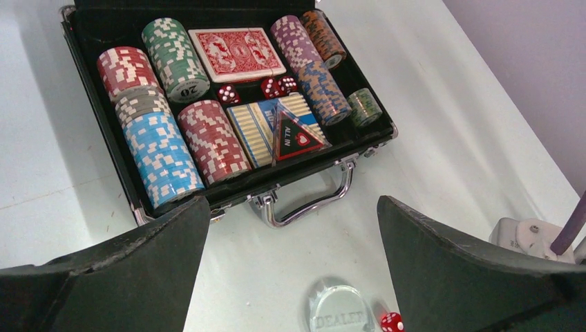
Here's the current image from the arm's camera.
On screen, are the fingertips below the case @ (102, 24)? yes
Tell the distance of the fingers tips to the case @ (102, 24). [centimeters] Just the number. 24.5
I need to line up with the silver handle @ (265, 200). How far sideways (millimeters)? left 22
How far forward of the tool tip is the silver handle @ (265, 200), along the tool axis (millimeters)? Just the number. 58
